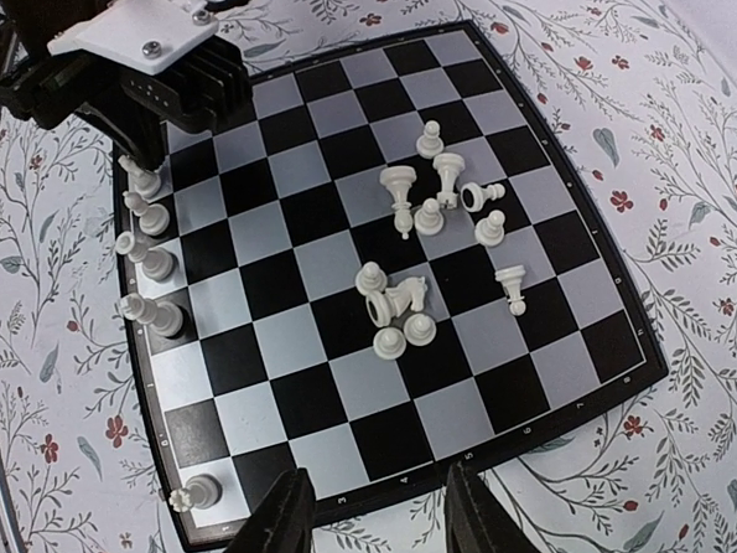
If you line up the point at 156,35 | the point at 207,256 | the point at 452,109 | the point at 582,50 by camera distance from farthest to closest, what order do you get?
the point at 582,50 > the point at 452,109 > the point at 207,256 > the point at 156,35

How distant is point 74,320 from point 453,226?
0.25 m

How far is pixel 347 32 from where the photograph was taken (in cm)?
29.6

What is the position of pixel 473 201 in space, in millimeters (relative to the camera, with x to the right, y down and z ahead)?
(56, -40, 218)

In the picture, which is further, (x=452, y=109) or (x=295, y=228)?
(x=452, y=109)

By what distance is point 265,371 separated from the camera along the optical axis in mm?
205

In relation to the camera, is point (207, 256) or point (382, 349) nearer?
point (382, 349)

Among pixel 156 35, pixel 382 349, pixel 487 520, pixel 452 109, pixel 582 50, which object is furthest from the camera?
pixel 582 50

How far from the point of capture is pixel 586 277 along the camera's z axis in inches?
8.29

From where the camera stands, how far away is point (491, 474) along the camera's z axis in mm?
199

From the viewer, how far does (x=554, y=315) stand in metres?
0.20

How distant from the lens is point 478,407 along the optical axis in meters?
0.20

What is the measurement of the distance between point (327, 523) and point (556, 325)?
153mm

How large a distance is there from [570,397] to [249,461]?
0.540 ft

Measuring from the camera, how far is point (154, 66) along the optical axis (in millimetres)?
120

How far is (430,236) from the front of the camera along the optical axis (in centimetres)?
22.2

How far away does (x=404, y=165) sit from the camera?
0.21m

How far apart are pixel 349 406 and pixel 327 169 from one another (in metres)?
0.13

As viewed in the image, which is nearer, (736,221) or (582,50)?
(736,221)

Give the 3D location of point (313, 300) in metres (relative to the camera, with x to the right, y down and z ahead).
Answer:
(-0.028, 0.012, 0.214)

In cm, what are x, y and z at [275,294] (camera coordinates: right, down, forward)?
(-4.8, 0.9, 21.6)

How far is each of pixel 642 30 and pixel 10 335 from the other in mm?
596

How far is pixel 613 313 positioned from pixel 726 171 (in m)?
0.19
